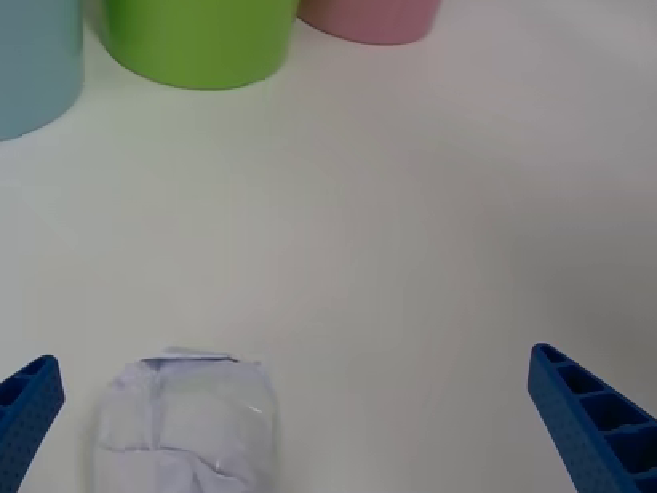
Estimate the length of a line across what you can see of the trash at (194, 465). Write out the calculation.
Physical size ≈ 6.6 cm
Edge pixels: (93, 456), (276, 473)
Size in the image = √((276 − 93)² + (473 − 456)²) = 184 px
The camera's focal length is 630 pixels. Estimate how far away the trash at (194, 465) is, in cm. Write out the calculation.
Depth = focal length × physical size ÷ size in the image = 630 × 6.6 ÷ 184 = 22.6 cm
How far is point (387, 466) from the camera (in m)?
0.268
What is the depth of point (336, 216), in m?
0.384
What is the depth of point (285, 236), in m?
0.365
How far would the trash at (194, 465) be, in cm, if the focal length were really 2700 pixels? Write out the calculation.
Depth = focal length × physical size ÷ size in the image = 2700 × 6.6 ÷ 184 = 96.8 cm
